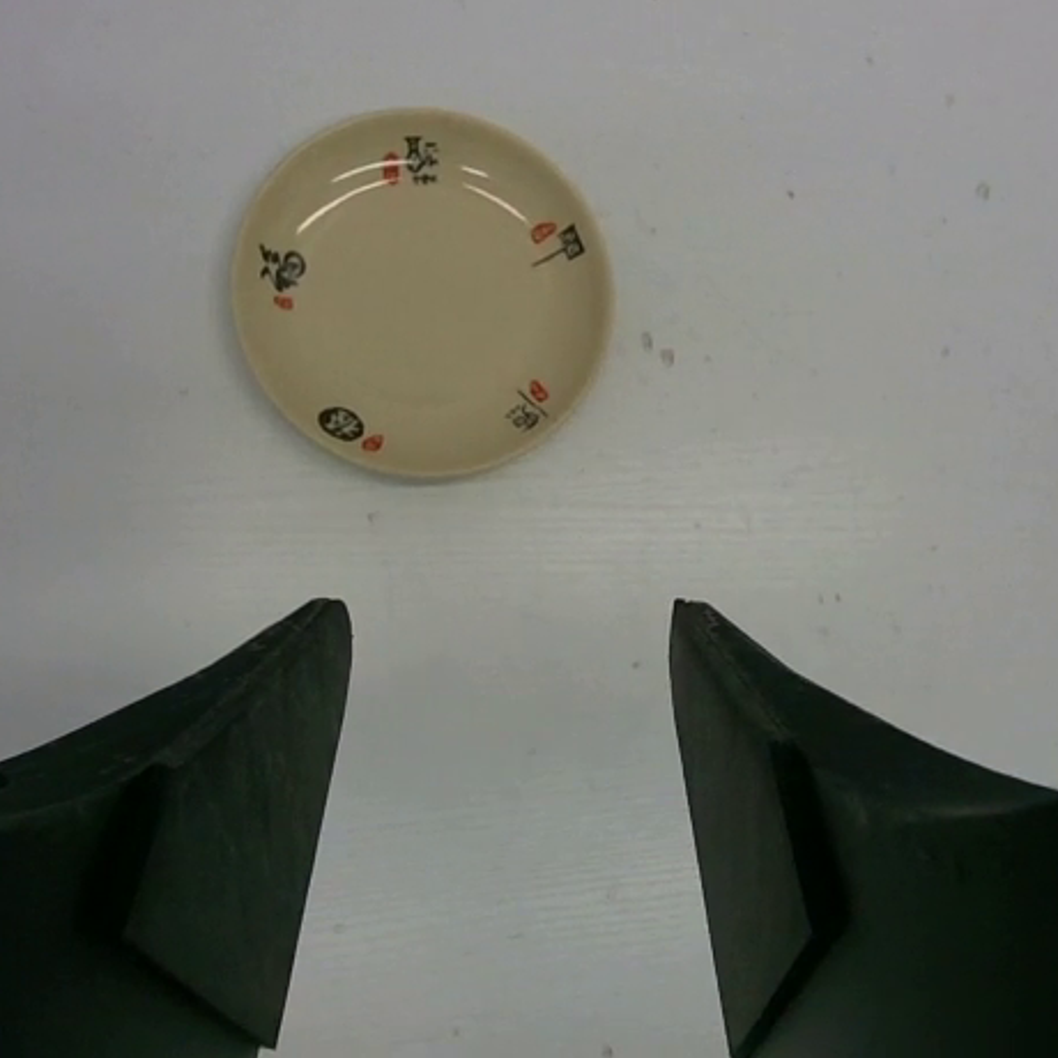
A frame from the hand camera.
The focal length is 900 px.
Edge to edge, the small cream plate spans 147 millimetres.
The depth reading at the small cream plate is 362 millimetres.
